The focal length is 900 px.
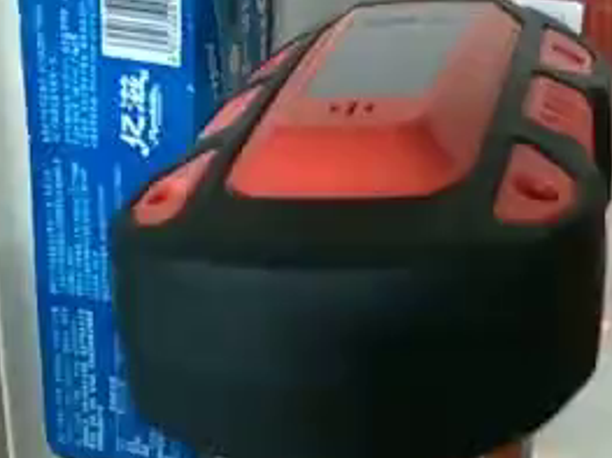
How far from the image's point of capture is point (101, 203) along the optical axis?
27.7 cm

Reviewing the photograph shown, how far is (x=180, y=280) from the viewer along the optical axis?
0.089 m

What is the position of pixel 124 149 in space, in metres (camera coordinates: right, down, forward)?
(-0.050, -0.022, 0.269)

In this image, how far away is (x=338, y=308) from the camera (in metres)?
0.083

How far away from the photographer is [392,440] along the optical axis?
8.6 cm

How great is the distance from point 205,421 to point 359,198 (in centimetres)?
2.7

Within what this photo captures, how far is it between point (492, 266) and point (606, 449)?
0.827ft

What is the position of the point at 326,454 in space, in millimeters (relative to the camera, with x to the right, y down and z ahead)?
(2, 22, 88)

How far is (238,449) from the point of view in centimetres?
9.1

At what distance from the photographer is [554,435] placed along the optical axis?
31.1 centimetres

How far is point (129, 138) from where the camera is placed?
0.877 ft

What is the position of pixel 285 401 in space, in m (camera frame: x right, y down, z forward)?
(-0.002, 0.016, 0.087)

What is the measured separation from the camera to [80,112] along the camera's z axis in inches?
10.65

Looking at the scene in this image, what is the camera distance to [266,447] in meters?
0.089

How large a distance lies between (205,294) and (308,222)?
1.2cm
